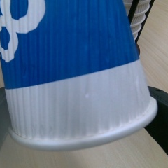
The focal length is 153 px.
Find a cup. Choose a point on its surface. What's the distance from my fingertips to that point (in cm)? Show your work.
Where the fingertips would meet: pixel (74, 92), depth ≈ 11.2 cm
Cup: pixel (68, 70), depth ≈ 5.3 cm
Ahead = object depth − fingertip depth = 5.3 − 11.2 = -5.9 cm
Right of the fingertips ≈ -0.7 cm
Down from the fingertips ≈ -1.1 cm
Distance = √(ahead² + right² + down²) = √((-5.9)² + (-0.7)² + (-1.1)²) = 6.0 cm
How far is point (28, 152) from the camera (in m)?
0.182
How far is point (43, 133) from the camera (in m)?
0.069
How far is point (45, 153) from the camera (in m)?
0.182
